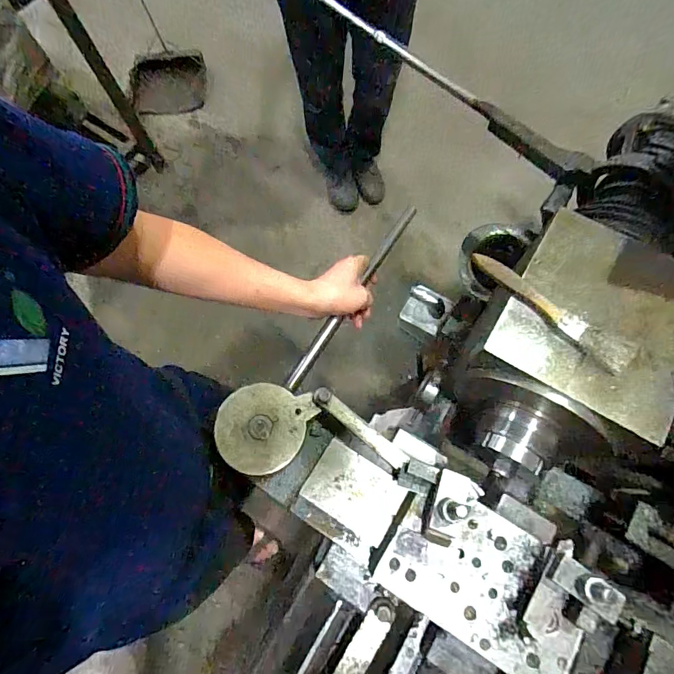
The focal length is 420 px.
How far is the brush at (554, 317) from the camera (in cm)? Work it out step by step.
Opposite edges: (471, 257), (633, 358)
True size across the view ≈ 16.4 cm
Size in pixels = √((633 - 471)² + (358 - 257)²) = 191 px
Distance from the camera = focal length · true size / size in pixels = 420 · 16.4 / 191 = 36.1 cm
